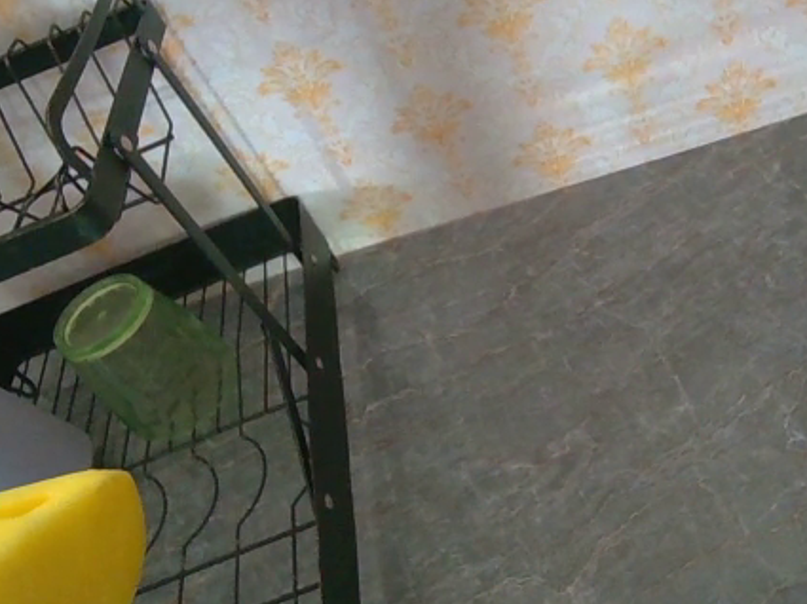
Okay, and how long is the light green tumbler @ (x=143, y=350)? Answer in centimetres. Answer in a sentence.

The span of the light green tumbler @ (x=143, y=350) along its longest direction is 12.0 cm.

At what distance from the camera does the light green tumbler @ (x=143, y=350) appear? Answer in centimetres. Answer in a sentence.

The range from the camera to the light green tumbler @ (x=143, y=350) is 45.9 cm.

